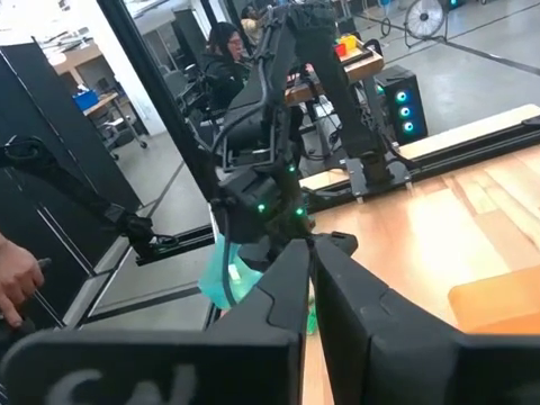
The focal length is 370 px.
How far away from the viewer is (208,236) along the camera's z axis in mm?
934

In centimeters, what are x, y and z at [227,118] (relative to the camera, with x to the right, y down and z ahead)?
(-5.2, -10.3, 45.3)

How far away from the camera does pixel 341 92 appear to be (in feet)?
2.156

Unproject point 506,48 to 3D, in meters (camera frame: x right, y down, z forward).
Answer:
(2.453, -1.590, 3.731)

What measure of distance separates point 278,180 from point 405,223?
34.6 centimetres

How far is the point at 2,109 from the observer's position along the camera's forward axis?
2.797 m

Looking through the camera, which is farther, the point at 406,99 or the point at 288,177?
the point at 406,99

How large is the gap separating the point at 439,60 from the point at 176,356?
5041mm

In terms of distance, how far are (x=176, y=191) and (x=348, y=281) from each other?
4021 mm

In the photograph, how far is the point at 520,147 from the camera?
0.725m

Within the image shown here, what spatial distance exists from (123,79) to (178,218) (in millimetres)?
2914

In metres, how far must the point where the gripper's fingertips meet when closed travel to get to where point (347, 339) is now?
0.035

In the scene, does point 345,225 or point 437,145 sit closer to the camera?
point 345,225

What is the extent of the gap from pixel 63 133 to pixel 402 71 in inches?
119.58

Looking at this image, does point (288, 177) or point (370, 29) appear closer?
point (288, 177)

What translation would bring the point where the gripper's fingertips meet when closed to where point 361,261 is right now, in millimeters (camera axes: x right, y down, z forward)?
(148, 85, 533)

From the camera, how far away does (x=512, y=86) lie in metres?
2.980

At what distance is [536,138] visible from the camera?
715 millimetres

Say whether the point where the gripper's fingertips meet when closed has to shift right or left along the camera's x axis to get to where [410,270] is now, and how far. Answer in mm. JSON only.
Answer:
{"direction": "right", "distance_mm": 209}

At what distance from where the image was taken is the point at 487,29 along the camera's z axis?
453.4 centimetres

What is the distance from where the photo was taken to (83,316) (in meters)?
2.622

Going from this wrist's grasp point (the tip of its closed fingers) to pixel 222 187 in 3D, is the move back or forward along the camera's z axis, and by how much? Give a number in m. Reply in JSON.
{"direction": "forward", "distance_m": 0.290}

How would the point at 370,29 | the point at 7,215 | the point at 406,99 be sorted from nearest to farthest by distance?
the point at 7,215 < the point at 406,99 < the point at 370,29

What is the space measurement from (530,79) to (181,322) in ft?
10.658

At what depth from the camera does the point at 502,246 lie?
541 millimetres

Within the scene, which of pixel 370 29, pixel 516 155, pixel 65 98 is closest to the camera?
pixel 516 155

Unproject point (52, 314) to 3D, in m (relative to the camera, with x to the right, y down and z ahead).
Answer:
(-1.497, 0.771, 2.546)
